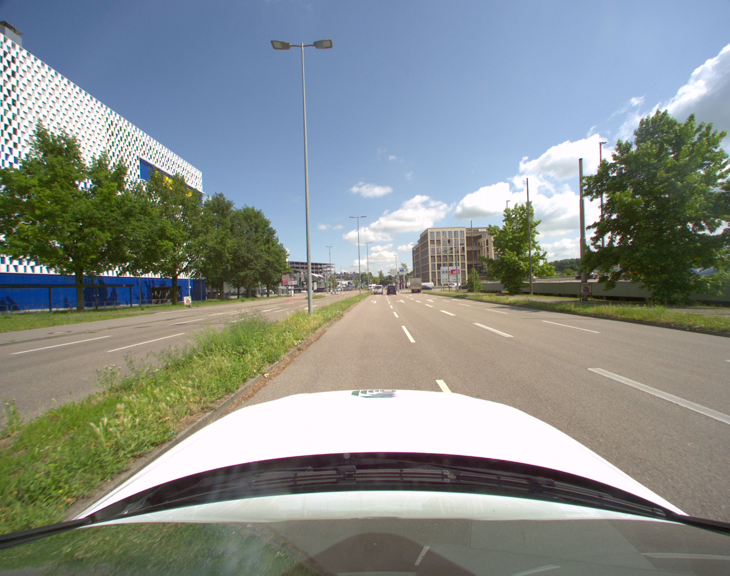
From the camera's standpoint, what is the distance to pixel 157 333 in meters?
11.0

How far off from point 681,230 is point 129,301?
60.5 metres

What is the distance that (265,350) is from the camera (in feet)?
18.9

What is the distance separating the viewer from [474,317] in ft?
42.3

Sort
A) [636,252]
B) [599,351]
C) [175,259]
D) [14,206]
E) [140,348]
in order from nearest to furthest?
1. [599,351]
2. [140,348]
3. [636,252]
4. [14,206]
5. [175,259]

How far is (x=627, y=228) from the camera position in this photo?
602 inches

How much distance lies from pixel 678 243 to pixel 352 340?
57.8 feet

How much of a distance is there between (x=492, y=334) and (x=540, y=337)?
1268 mm

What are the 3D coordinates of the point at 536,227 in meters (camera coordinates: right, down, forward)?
(17.89, -6.25, 29.45)

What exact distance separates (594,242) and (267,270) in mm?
53958

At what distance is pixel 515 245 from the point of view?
30.4 meters

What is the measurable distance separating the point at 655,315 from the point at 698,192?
10720mm

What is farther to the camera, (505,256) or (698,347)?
(505,256)

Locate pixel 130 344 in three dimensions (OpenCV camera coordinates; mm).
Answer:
(-7549, 1815, 8608)

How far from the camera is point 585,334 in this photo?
8.14 metres

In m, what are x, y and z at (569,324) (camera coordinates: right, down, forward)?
(7.29, 1.40, 9.99)

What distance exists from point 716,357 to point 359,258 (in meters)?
37.8

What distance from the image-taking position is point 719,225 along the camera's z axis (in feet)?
49.0

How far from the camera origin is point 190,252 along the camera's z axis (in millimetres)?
31961

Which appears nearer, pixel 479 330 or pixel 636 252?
pixel 479 330

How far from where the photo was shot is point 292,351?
6.29m

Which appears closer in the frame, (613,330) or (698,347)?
(698,347)

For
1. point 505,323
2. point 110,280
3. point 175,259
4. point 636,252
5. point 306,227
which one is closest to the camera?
point 505,323
